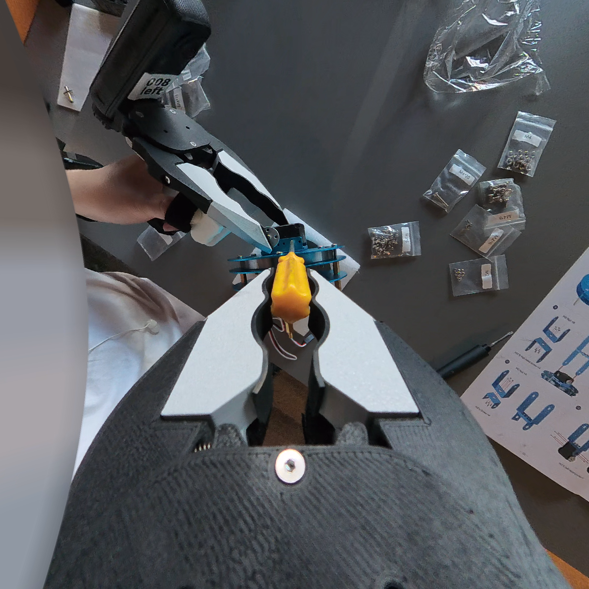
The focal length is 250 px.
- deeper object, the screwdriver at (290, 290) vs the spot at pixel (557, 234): the spot at pixel (557, 234)
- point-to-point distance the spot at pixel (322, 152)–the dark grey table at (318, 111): 45 mm
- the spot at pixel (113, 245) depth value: 335 mm
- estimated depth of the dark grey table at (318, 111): 292 mm
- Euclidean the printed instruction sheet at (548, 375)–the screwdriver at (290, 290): 394 mm
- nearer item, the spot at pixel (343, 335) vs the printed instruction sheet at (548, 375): the spot at pixel (343, 335)
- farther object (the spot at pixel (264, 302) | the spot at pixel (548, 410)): the spot at pixel (548, 410)
